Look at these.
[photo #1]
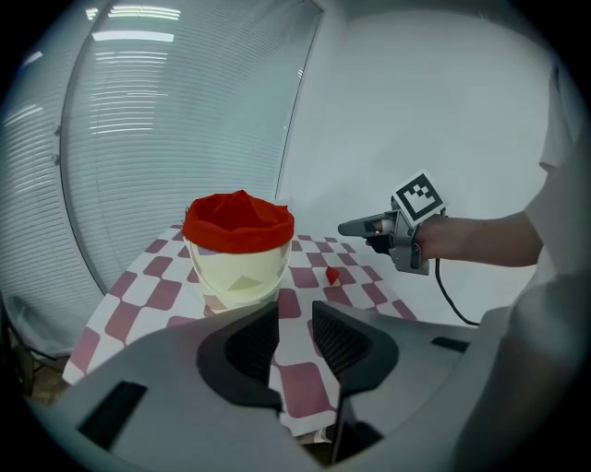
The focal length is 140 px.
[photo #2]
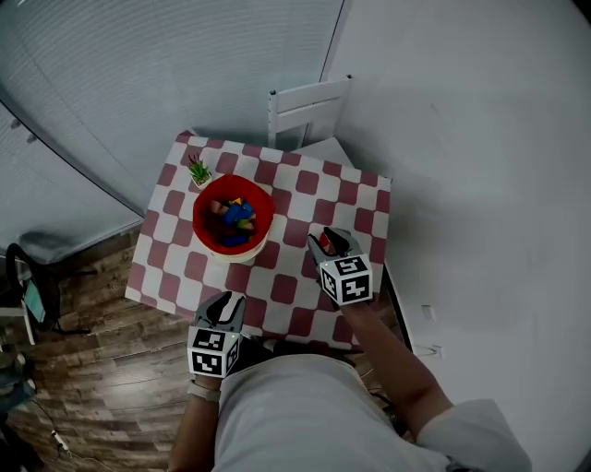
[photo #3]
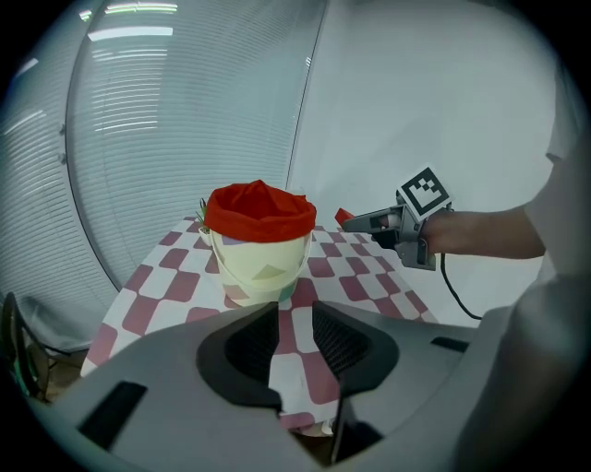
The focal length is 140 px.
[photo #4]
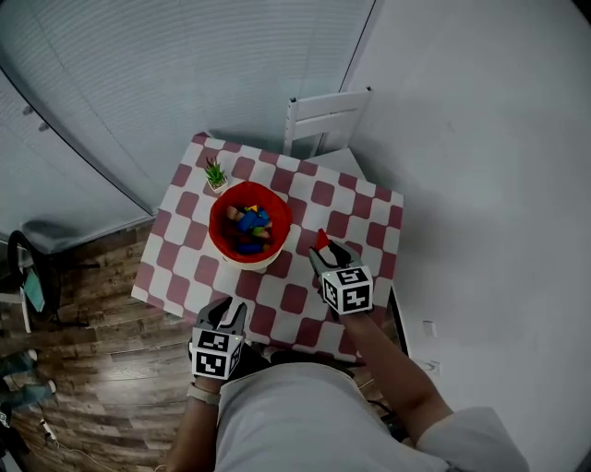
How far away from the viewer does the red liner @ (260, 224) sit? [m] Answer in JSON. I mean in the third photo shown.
{"value_m": 0.159}
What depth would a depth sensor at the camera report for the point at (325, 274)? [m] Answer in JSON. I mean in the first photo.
{"value_m": 0.425}
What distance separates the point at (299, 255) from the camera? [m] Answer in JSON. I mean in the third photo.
{"value_m": 0.226}
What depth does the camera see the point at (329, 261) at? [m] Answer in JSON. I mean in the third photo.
{"value_m": 0.432}
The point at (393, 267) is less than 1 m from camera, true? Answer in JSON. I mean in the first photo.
{"value": true}
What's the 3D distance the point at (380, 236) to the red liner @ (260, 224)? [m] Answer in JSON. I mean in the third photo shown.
{"value_m": 0.242}
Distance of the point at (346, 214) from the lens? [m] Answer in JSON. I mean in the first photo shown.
{"value_m": 0.891}
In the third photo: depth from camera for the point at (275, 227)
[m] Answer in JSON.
{"value_m": 0.166}
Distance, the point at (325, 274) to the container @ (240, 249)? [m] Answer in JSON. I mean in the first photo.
{"value_m": 0.325}
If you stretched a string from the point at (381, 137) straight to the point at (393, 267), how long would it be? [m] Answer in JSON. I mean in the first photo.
{"value_m": 0.762}
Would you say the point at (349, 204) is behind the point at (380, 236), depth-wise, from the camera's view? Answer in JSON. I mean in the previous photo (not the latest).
{"value": true}
